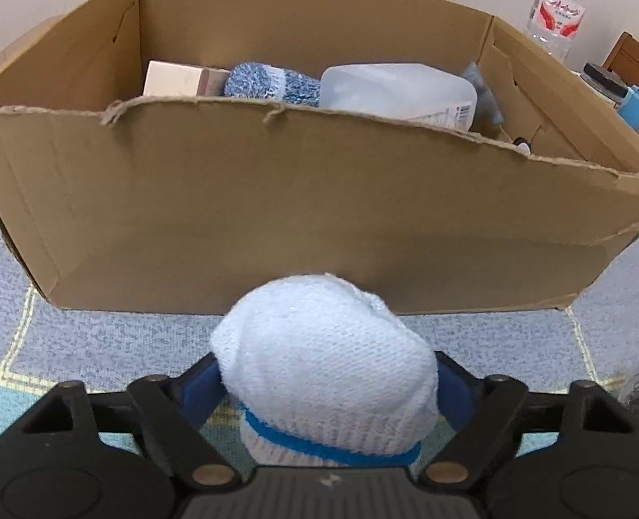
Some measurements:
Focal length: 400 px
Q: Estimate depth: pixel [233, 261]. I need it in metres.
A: 0.137 metres
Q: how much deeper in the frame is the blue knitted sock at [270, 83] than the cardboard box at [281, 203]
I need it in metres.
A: 0.110 metres
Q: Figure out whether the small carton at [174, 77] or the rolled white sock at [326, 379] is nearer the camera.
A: the rolled white sock
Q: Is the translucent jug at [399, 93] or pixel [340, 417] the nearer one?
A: pixel [340, 417]
